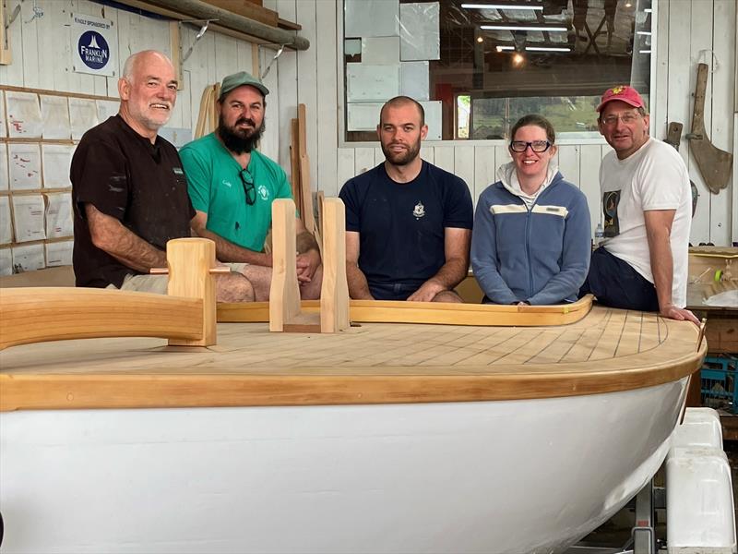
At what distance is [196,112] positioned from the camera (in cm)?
532

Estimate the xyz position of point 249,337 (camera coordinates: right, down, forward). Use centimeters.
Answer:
(-29, 15, 243)

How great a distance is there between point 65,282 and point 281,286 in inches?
76.3

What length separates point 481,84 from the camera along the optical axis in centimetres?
613

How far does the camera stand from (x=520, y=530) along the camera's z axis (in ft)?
6.94

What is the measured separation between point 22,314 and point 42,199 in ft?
8.03

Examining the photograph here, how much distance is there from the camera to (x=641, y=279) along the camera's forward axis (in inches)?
133

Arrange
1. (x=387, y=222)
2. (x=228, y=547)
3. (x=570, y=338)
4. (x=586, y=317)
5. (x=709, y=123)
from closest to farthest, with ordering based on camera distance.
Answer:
1. (x=228, y=547)
2. (x=570, y=338)
3. (x=586, y=317)
4. (x=387, y=222)
5. (x=709, y=123)

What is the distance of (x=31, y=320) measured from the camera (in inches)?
67.9

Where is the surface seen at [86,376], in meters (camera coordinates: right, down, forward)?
(-0.47, 0.16, 1.68)

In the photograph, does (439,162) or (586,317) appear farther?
(439,162)

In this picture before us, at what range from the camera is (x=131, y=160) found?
10.4 ft

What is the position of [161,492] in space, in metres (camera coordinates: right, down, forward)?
(-0.36, 0.37, 1.75)

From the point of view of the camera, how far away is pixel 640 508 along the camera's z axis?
2943mm

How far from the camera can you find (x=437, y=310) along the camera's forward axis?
2.79 metres

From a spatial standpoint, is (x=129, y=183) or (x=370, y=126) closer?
(x=129, y=183)

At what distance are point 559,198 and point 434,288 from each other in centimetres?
56

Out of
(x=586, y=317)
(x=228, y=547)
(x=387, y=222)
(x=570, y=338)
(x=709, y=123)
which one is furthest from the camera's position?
(x=709, y=123)

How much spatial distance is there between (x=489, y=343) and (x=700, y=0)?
4251 millimetres

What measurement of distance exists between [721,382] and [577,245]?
2003mm

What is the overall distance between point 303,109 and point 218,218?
111 inches

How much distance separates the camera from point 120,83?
3.33 metres

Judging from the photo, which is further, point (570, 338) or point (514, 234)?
point (514, 234)
